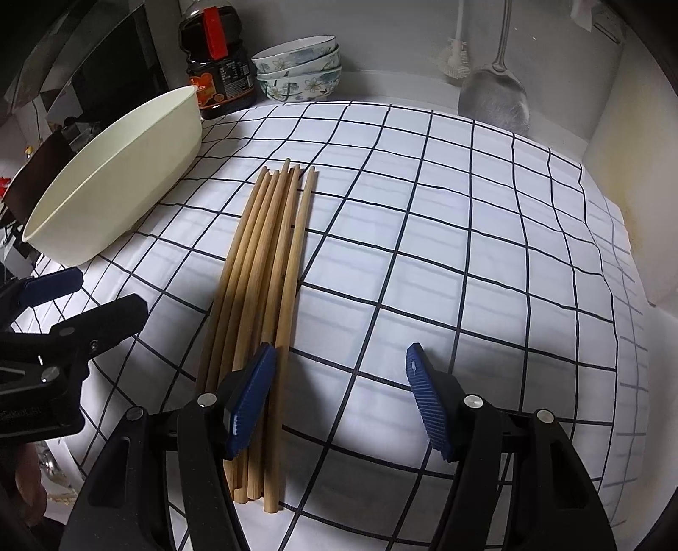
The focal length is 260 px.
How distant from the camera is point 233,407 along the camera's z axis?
2.83 inches

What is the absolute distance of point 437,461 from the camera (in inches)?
3.86

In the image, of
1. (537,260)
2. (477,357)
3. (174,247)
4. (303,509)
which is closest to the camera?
(303,509)

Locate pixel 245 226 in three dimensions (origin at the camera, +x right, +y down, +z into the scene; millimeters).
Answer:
(-69, -45, 175)

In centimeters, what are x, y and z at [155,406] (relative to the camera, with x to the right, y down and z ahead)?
(-11.0, 6.9, 11.4)

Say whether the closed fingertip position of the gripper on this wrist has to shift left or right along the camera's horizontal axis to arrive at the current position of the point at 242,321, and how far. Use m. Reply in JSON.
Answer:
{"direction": "left", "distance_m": 0.056}

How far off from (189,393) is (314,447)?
0.075 m

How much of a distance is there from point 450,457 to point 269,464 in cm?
8.3

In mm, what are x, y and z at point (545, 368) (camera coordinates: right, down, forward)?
(121, 47, 114)

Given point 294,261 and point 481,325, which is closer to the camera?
point 481,325

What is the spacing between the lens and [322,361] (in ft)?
0.420

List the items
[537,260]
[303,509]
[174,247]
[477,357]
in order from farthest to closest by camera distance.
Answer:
1. [174,247]
2. [537,260]
3. [477,357]
4. [303,509]

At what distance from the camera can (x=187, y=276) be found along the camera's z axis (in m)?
0.159

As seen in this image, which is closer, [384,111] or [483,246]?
[483,246]

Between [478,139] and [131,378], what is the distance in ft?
1.191

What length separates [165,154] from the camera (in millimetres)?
176

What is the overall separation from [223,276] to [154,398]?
3.56 inches

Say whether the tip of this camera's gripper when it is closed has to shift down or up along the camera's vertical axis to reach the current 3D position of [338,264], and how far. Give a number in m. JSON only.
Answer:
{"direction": "up", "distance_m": 0.051}

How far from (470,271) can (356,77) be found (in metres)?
0.352

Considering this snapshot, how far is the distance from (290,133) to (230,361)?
241mm

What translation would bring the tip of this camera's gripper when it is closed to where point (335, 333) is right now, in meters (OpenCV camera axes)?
(-0.004, -0.013, 0.006)

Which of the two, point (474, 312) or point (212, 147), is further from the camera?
point (212, 147)

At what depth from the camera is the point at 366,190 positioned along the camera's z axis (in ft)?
0.626

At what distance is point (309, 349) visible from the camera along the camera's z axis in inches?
5.18

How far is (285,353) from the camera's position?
5.06 inches

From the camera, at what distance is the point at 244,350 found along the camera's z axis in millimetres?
128

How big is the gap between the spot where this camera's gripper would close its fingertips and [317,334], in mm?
20
